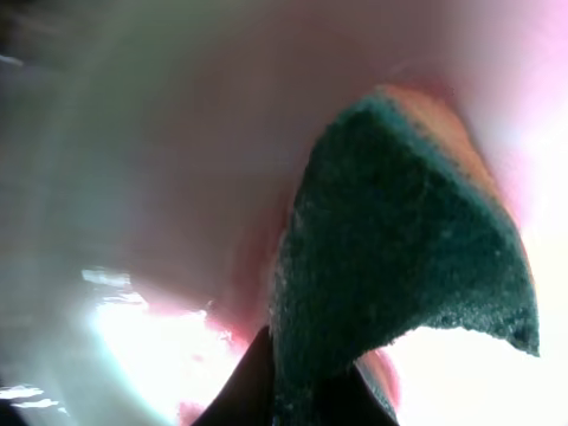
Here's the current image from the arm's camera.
Question: Looking at this photo, what's the depth of the green-and-orange sponge near (400, 253) (inches)? Format: JSON
Answer: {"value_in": 3.1}

Question: Find the depth of pixel (208, 34). Use inches. Format: JSON
Answer: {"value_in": 2.8}

Question: How far from the camera would you say pixel (410, 152) is (inches)? Format: JSON
Answer: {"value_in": 3.1}

Question: What's the depth of pixel (557, 192) in this frame (inches)? Format: JSON
Answer: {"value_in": 3.5}

Question: Find the distance between the green-and-orange sponge near (400, 253) and pixel (370, 335). Use inches. Format: JSON
Answer: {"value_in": 0.7}

